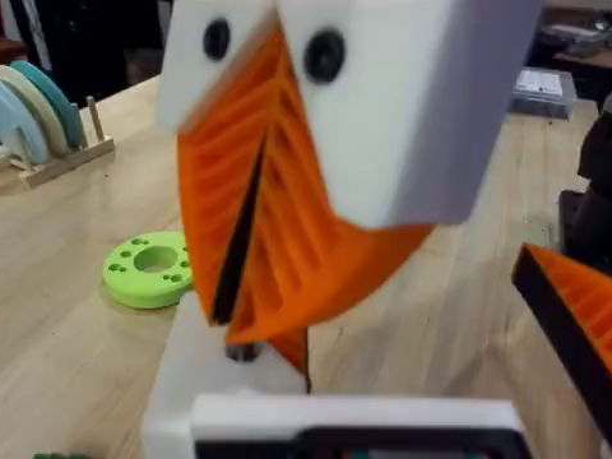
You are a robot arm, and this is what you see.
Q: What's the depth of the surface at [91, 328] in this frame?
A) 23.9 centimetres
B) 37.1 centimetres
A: B
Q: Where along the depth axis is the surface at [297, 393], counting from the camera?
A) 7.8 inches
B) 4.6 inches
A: B
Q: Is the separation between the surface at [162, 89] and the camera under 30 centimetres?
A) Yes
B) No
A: A
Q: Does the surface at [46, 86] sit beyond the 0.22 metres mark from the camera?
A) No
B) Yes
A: B
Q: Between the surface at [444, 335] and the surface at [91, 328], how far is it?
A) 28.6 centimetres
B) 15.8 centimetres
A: A
